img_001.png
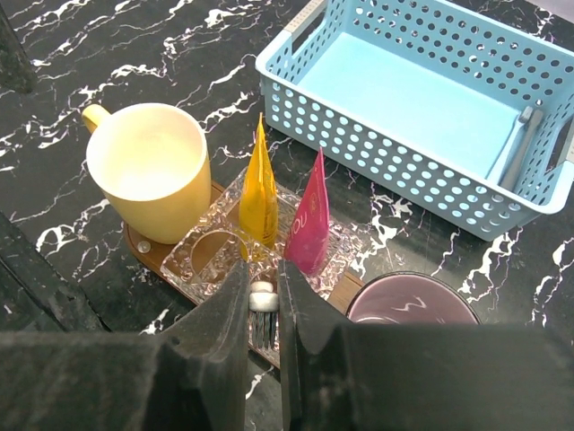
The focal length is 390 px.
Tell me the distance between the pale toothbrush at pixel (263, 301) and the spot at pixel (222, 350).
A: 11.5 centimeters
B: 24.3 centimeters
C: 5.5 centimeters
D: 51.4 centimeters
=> C
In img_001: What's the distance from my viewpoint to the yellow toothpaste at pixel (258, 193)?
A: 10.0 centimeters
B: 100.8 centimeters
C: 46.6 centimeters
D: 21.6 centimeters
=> D
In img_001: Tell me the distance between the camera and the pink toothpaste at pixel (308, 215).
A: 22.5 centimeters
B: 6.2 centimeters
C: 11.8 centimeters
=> A
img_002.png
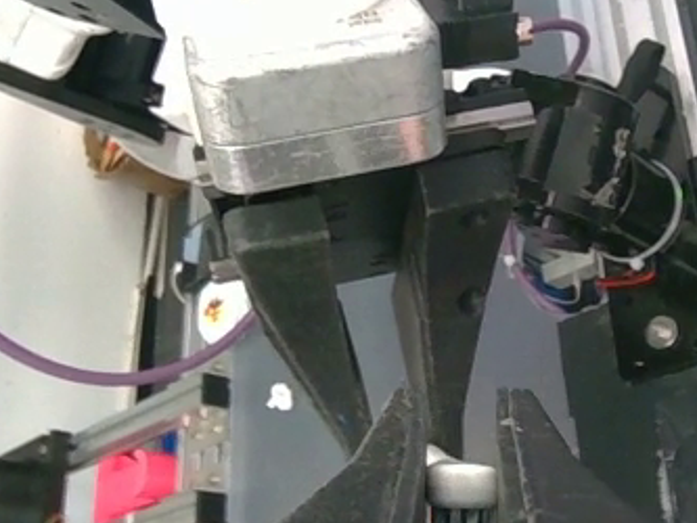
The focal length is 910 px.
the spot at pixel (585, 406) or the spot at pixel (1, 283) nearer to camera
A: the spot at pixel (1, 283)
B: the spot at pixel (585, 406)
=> B
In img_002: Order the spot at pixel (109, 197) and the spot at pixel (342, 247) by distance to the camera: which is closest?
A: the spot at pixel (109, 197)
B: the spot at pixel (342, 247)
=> B
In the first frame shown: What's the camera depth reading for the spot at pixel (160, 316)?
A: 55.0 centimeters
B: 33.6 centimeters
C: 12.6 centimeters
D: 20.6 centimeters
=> B
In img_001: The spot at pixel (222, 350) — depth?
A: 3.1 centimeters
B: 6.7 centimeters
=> B
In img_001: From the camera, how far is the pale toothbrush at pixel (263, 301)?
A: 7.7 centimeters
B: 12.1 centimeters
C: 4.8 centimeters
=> B
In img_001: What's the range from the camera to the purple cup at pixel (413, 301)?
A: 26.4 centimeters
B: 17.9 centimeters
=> A
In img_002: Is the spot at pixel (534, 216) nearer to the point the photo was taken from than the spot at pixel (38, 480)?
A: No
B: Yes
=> B
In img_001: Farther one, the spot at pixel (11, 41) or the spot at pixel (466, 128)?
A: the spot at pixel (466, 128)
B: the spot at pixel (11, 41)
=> A
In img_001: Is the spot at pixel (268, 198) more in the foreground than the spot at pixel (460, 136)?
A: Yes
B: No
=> A
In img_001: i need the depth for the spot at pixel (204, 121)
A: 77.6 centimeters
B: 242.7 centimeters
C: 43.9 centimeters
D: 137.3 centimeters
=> C
